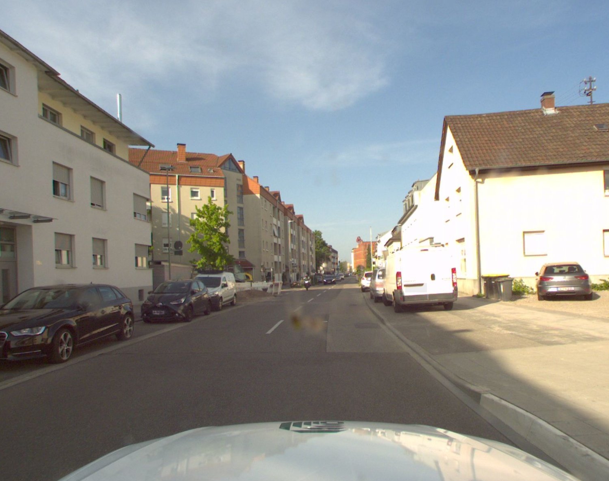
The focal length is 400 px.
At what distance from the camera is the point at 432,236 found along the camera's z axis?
119 ft

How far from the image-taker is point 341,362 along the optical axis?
21.6 feet

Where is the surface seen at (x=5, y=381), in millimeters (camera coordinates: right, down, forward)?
(-4490, 2099, 5825)

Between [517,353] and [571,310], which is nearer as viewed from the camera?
[517,353]

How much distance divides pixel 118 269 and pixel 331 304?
10.8 metres

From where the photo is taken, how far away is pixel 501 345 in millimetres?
7462

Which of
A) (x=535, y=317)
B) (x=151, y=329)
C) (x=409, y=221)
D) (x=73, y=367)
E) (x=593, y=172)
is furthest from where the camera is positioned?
(x=409, y=221)

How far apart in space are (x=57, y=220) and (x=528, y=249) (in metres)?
20.7

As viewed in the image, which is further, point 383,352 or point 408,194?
point 408,194

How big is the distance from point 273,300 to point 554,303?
1506 centimetres

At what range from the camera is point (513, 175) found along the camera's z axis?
62.6 ft

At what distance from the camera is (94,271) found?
1779 cm

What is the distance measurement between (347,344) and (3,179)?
12.6 meters

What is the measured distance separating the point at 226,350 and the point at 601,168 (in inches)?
766

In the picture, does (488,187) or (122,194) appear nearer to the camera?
(488,187)

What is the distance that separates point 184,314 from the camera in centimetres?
1321

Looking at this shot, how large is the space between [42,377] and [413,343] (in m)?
6.83

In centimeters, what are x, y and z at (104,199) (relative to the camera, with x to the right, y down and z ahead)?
(-953, -187, 1913)

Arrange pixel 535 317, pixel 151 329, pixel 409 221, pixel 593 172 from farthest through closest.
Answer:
pixel 409 221, pixel 593 172, pixel 151 329, pixel 535 317

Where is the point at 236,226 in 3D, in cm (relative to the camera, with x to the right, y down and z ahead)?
(-848, -166, 5000)

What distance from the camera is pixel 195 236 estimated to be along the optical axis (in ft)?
130

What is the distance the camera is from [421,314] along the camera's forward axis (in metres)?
12.9

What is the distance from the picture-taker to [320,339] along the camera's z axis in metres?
9.09
